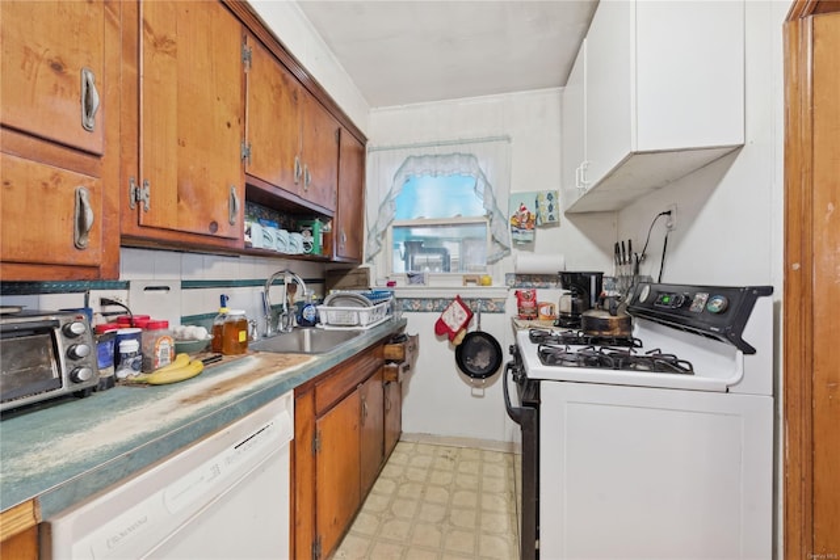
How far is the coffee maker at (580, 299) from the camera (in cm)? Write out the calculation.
Edges: (578, 271), (578, 326)
Physical span: about 31.9 cm
Span in pixels = 326 - 271 = 55 px
Focal length: about 320 px
Depth = focal length * physical span / span in pixels = 320 * 31.9 / 55 = 185.6 cm
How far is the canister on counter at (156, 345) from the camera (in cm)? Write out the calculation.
Edges: (152, 319), (152, 372)
Physical span: about 16.1 cm
Span in pixels = 372 - 319 = 53 px
Depth = focal length * physical span / span in pixels = 320 * 16.1 / 53 = 97.2 cm
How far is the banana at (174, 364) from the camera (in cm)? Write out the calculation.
Edges: (154, 370), (190, 360)
Physical span: about 11.5 cm
Span in pixels = sqrt((190 - 154)^2 + (370 - 360)^2) = 37 px
Depth = focal length * physical span / span in pixels = 320 * 11.5 / 37 = 99.5 cm
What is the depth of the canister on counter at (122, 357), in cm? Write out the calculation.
Edges: (130, 327), (129, 368)
Physical span: about 11.6 cm
Span in pixels = sqrt((130 - 129)^2 + (368 - 327)^2) = 41 px
Depth = focal length * physical span / span in pixels = 320 * 11.6 / 41 = 90.5 cm
